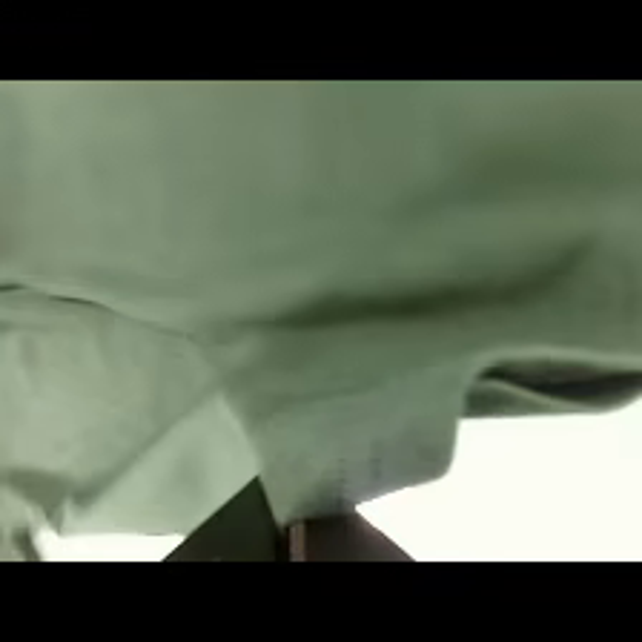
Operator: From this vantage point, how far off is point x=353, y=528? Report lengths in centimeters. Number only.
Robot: 14.5
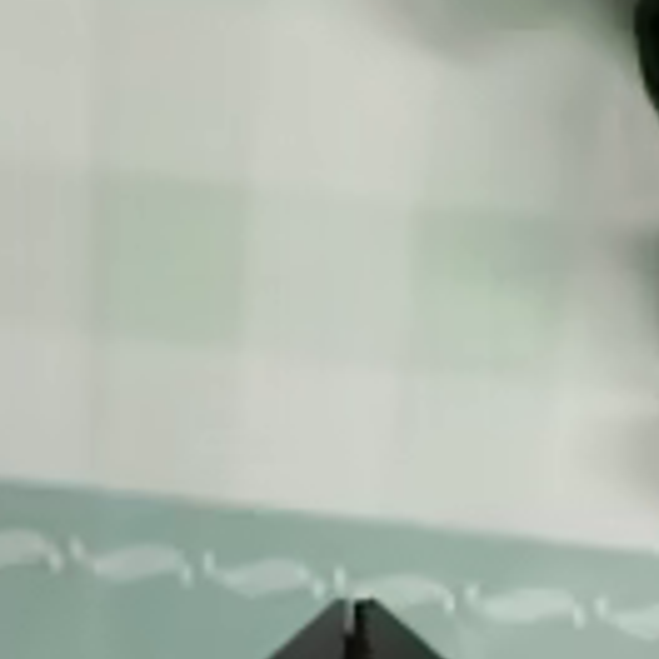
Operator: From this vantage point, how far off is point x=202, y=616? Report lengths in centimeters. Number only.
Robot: 32.0
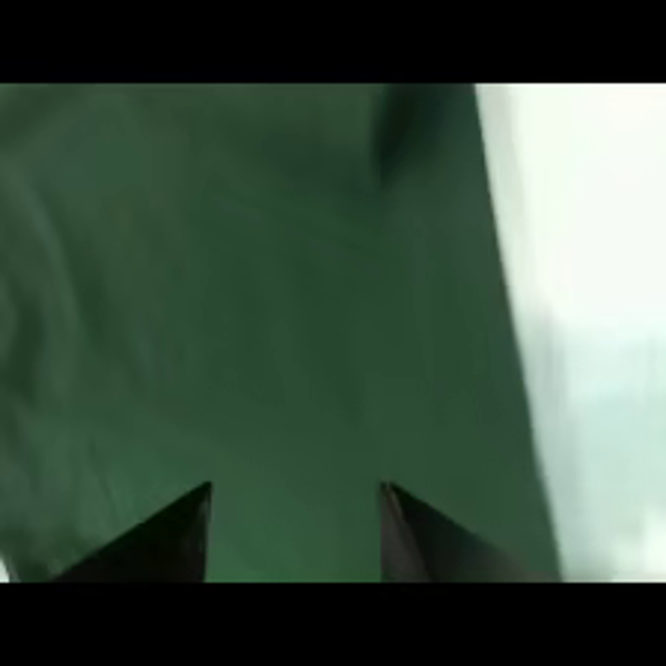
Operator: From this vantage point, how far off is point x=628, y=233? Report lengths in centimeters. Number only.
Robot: 22.2
